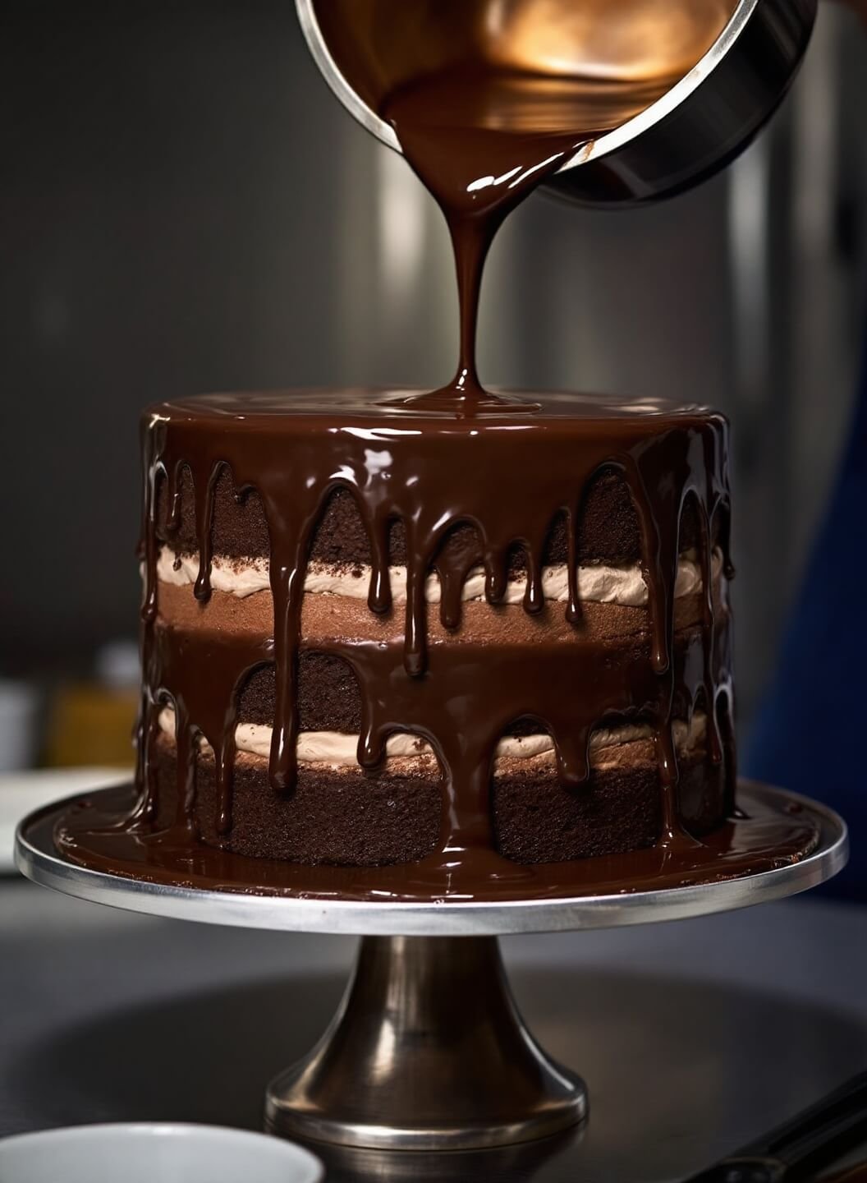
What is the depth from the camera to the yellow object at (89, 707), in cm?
176.6
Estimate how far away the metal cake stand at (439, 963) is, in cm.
109.8
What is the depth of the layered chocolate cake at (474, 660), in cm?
103.4
